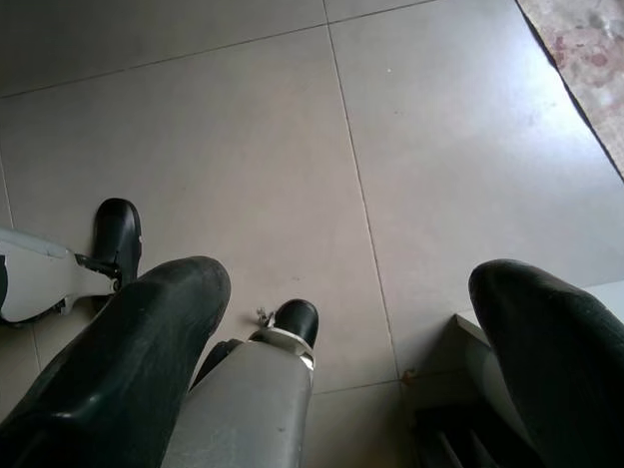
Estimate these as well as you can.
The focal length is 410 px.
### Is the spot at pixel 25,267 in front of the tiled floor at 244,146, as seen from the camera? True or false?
true

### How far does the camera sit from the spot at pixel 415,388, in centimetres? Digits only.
63

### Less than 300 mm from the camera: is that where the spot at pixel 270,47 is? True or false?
false

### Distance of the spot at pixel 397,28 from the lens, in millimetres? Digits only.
642

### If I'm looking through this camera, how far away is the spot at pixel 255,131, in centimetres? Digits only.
66

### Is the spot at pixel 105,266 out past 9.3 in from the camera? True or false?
true

